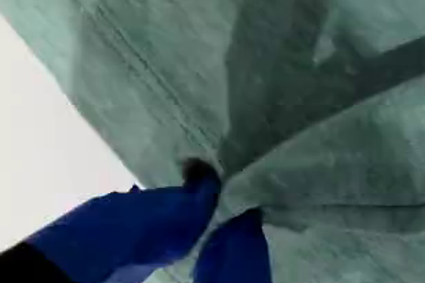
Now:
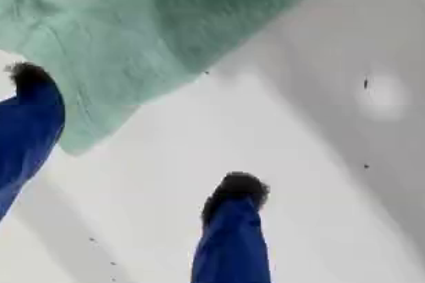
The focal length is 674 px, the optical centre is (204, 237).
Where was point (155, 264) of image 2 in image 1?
out of view
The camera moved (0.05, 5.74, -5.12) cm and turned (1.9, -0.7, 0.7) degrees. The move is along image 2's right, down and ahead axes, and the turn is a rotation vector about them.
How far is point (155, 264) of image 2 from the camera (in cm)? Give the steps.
In image 1: out of view, so can't triangulate
Estimated depth ≈ 28.3 cm
